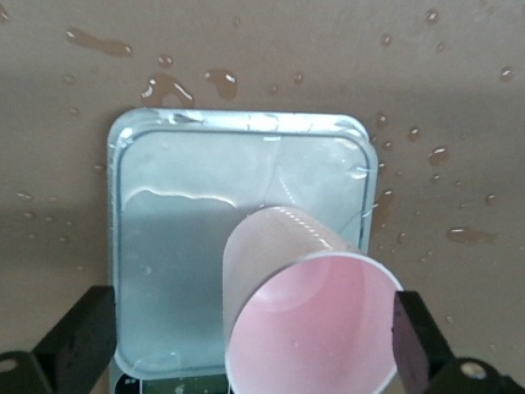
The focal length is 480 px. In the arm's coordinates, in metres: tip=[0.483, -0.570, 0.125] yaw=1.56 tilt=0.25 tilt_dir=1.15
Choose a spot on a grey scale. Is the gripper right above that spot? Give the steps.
Grey scale: pixel (185, 206)
Going straight down, the gripper lands at: (245, 284)
Error right in the image ~ -0.021 m
Error up in the image ~ 0.012 m
Image right, in the arm's axes = (cos(yaw), sin(yaw)) = (cos(1.56), sin(1.56)) = (0.011, 1.000)
Image up, in the arm's axes = (-sin(yaw), cos(yaw)) = (-1.000, 0.011)
Move = error right * image right + error up * image up = -0.021 * (0.011, 1.000) + 0.012 * (-1.000, 0.011) = (-0.012, -0.021) m
Target = tip + move = (0.483, -0.570) + (-0.012, -0.021) = (0.471, -0.591) m
Distance to move = sqrt((-0.012)**2 + (-0.021)**2) = 0.024 m
Lined up (within 0.02 m)? 0.024 >= 0.02, so no
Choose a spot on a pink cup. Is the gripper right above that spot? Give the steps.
Pink cup: pixel (312, 333)
Going straight down, the gripper lands at: (245, 284)
Error right in the image ~ 0.035 m
Error up in the image ~ -0.046 m
Image right, in the arm's axes = (cos(yaw), sin(yaw)) = (cos(1.56), sin(1.56)) = (0.011, 1.000)
Image up, in the arm's axes = (-sin(yaw), cos(yaw)) = (-1.000, 0.011)
Move = error right * image right + error up * image up = 0.035 * (0.011, 1.000) + (-0.046) * (-1.000, 0.011) = (0.046, 0.034) m
Target = tip + move = (0.483, -0.570) + (0.046, 0.034) = (0.529, -0.536) m
Distance to move = sqrt(0.046**2 + 0.034**2) = 0.057 m
Lined up (within 0.02 m)? 0.057 >= 0.02, so no
